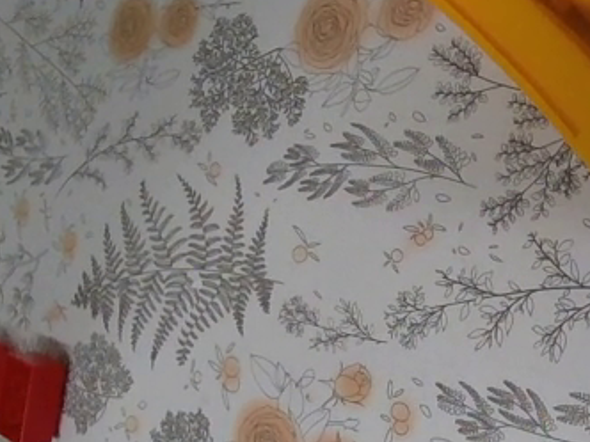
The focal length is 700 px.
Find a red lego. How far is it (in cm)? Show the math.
Location: (27, 416)
Edges: (1, 394), (60, 406)
Apparent span = sqrt((60 - 1)^2 + (406 - 394)^2) = 60 px
Actual span: about 3.6 cm
Depth = focal length * actual span / apparent span = 700 * 3.6 / 60 = 42.0 cm
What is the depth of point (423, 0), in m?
0.288
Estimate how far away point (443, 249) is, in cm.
27.7
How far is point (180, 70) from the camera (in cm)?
36.7
